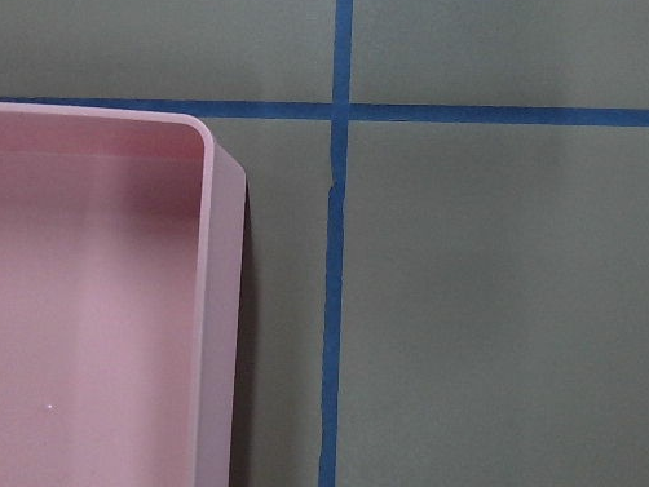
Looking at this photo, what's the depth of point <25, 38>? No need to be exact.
0.37 meters
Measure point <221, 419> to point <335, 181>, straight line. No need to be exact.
0.15 meters
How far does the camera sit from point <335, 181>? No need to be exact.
0.36 meters
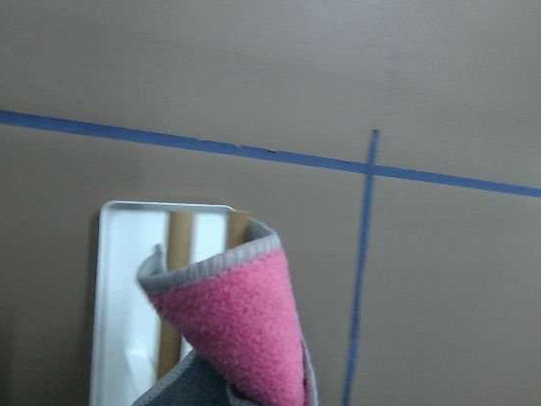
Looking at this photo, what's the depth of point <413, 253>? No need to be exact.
0.46 meters
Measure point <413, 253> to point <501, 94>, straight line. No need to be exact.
0.20 meters
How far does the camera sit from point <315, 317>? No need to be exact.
0.42 meters
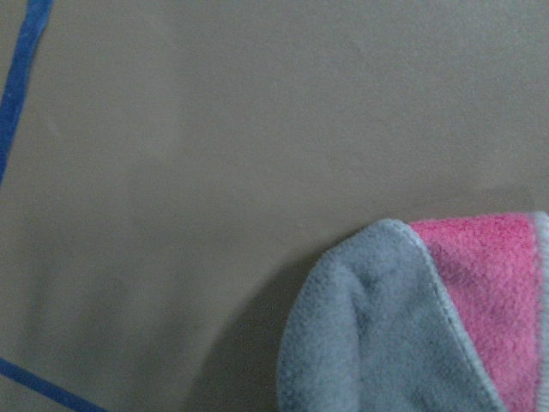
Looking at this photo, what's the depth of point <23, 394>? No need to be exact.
0.21 meters
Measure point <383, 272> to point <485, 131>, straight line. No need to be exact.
0.07 meters
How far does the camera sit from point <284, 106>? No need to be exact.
0.15 meters
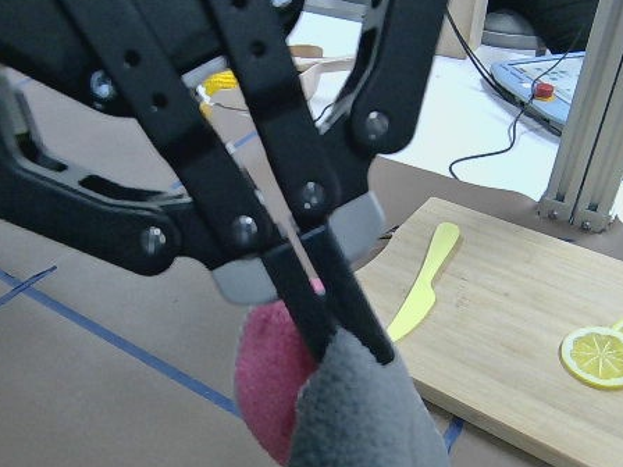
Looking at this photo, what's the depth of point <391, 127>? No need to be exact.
0.15 meters
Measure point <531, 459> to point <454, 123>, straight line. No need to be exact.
0.74 meters
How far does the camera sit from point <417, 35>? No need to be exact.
0.15 meters
